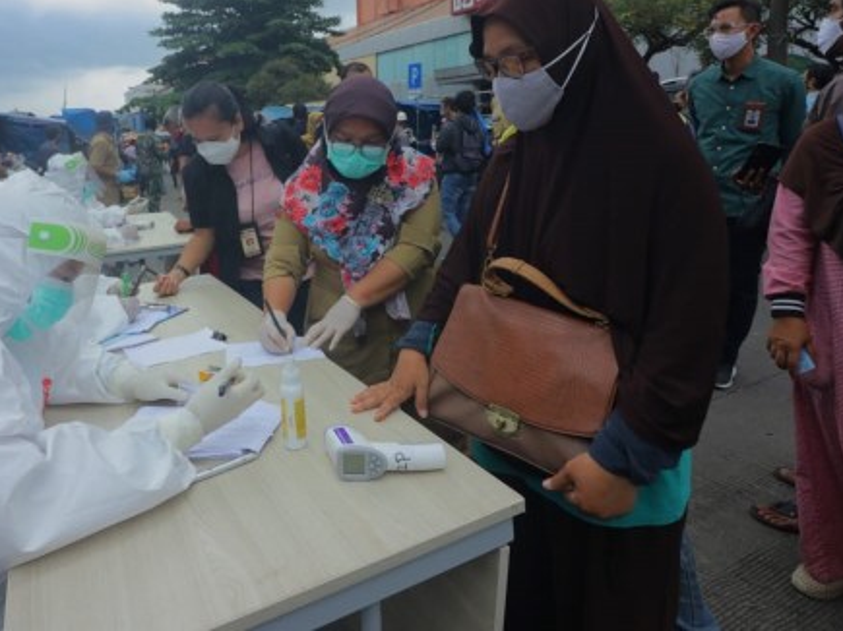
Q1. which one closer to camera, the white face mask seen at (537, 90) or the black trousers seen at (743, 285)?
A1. The white face mask

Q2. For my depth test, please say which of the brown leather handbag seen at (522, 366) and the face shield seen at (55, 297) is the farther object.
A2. The face shield

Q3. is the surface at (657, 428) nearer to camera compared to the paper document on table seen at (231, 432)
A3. Yes

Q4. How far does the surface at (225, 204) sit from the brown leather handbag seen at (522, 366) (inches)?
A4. ~53.3 inches

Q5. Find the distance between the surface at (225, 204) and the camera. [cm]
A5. ~228.4 centimetres

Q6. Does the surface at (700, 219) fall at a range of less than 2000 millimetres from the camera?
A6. Yes

